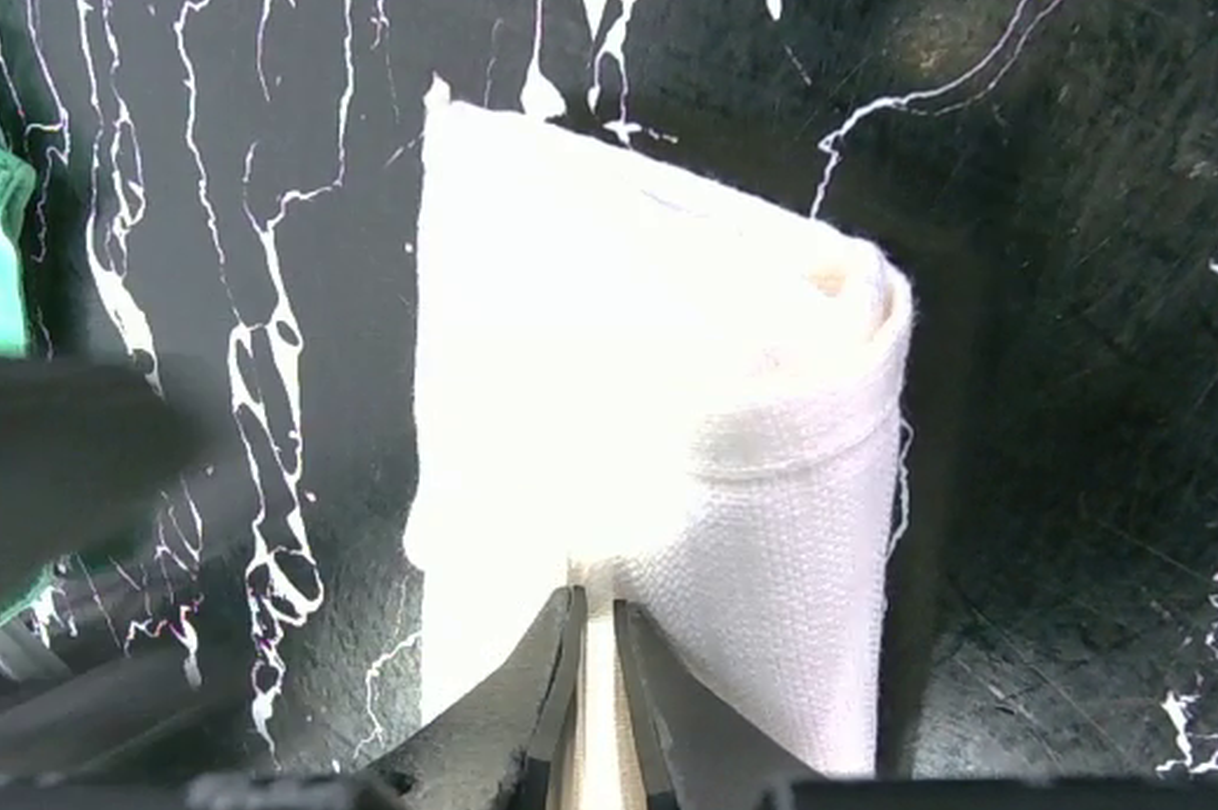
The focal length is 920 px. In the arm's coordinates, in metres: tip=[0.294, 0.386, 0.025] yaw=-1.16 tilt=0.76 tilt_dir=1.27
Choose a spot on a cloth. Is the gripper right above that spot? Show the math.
Cloth: at (664, 359)
Where the gripper would land: (635, 588)
Offset right in the image ≈ 0.020 m
Offset up in the image ≈ 0.049 m
Image right, in the arm's axes = (cos(yaw), sin(yaw)) = (cos(-1.16), sin(-1.16)) = (0.399, -0.917)
Image up, in the arm's axes = (-sin(yaw), cos(yaw)) = (0.917, 0.399)
Move = offset right × image right + offset up × image up = 0.020 × (0.399, -0.917) + 0.049 × (0.917, 0.399) = (0.053, 0.001) m
Target = tip + move = (0.294, 0.386) + (0.053, 0.001) = (0.347, 0.387) m
Length of the move = √(0.053² + 0.001²) = 0.053 m
Lined up (within 0.02 m)? 0.053 ≥ 0.02, so no
